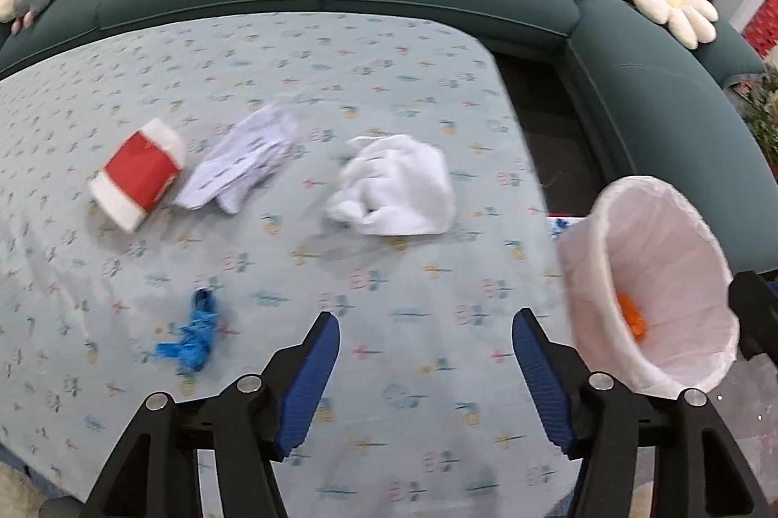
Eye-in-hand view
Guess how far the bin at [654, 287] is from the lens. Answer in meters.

0.404m

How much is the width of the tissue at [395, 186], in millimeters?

86mm

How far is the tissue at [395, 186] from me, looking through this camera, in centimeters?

25.0cm

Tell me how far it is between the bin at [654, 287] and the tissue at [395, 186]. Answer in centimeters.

39.9cm

